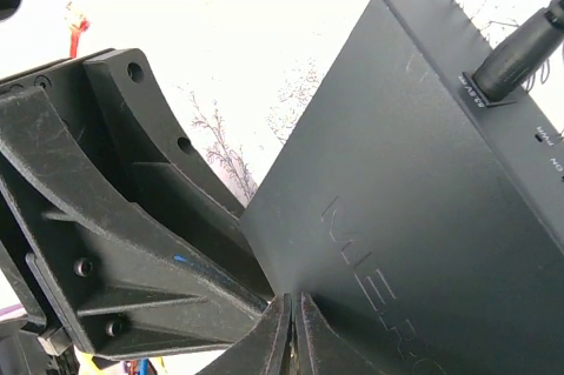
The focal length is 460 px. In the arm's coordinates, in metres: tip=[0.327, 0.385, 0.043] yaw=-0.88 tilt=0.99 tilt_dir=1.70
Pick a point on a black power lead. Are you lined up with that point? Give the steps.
Black power lead: at (531, 44)
Going straight down, the gripper lands at: (294, 303)
Error right in the picture: about 0.059 m
Error up in the picture: about 0.077 m
Picture right, in the arm's axes = (cos(yaw), sin(yaw)) = (cos(-0.88), sin(-0.88)) = (0.637, -0.771)
Picture up, in the arm's axes = (-sin(yaw), cos(yaw)) = (0.771, 0.637)
Move = error right * picture right + error up * picture up = 0.059 * (0.637, -0.771) + 0.077 * (0.771, 0.637) = (0.097, 0.004) m
New position = tip + move = (0.327, 0.385) + (0.097, 0.004) = (0.424, 0.389) m
Length of the move = sqrt(0.097^2 + 0.004^2) = 0.097 m
Lined up (within 0.02 m)? 0.097 >= 0.02, so no
